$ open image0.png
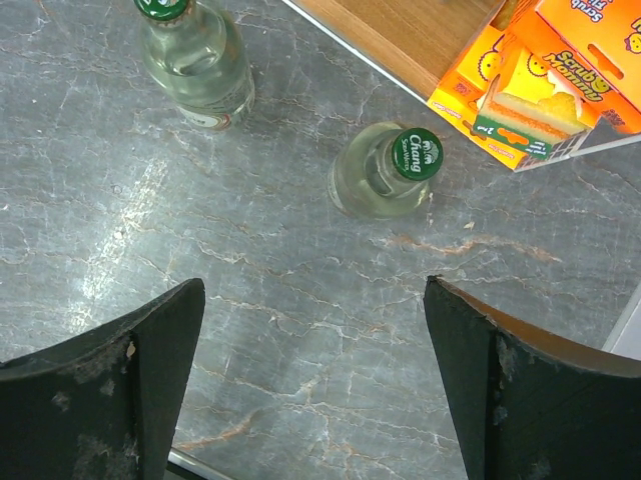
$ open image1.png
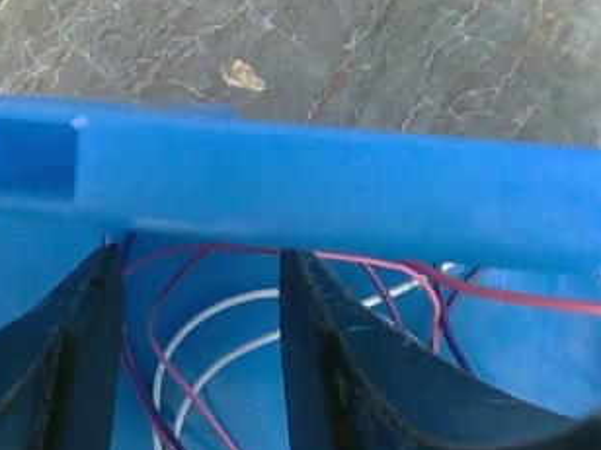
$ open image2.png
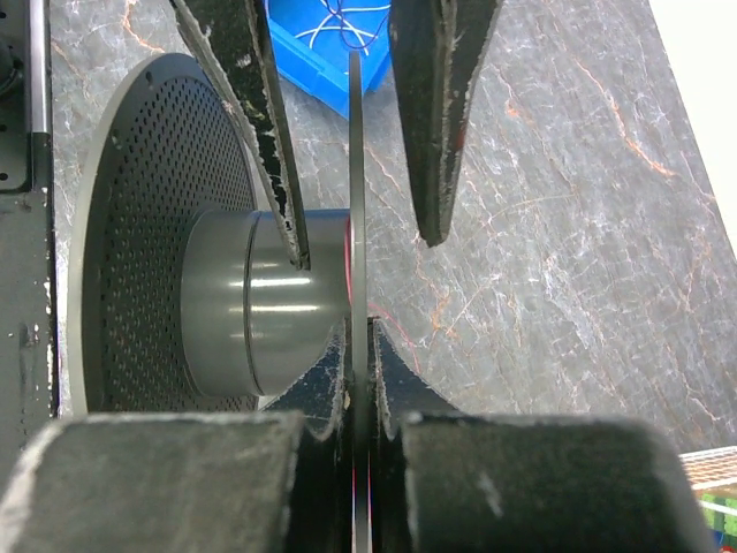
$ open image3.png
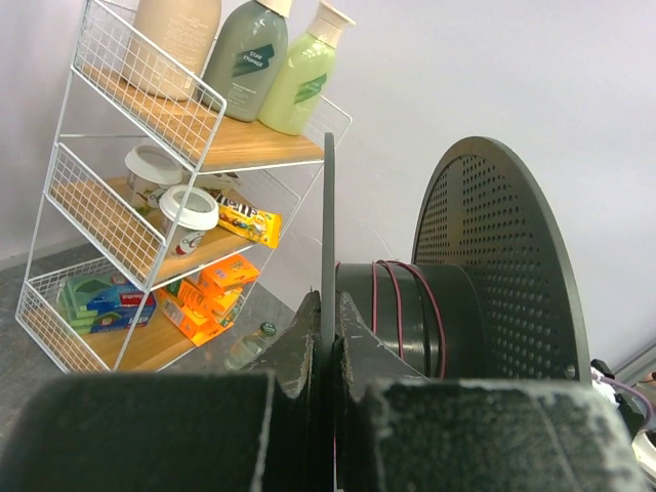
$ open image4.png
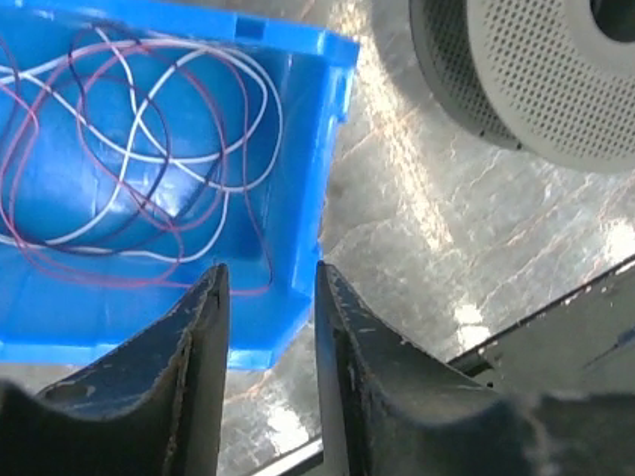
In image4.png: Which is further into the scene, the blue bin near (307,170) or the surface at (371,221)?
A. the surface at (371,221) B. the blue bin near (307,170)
A. the surface at (371,221)
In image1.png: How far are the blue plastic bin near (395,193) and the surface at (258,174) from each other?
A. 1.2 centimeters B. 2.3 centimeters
A. 1.2 centimeters
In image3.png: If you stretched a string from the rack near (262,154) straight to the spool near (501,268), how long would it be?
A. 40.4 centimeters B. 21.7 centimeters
A. 40.4 centimeters
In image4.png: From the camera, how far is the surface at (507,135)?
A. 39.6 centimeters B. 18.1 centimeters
A. 39.6 centimeters
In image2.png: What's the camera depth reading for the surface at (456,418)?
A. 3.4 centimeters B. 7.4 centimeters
A. 3.4 centimeters
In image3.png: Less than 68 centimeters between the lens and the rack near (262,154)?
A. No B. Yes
B. Yes
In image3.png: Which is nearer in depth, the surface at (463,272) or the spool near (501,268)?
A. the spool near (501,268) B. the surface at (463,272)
A. the spool near (501,268)
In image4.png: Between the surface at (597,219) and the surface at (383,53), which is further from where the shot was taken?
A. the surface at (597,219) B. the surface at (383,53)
A. the surface at (597,219)
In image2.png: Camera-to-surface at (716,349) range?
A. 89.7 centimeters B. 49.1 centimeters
B. 49.1 centimeters
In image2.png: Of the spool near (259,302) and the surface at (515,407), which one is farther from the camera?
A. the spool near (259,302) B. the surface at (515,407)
B. the surface at (515,407)
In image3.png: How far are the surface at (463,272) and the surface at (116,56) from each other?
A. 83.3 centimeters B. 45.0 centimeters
B. 45.0 centimeters
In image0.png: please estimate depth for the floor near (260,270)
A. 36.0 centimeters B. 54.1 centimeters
A. 36.0 centimeters
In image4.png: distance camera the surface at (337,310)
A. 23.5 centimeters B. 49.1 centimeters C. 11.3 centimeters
C. 11.3 centimeters
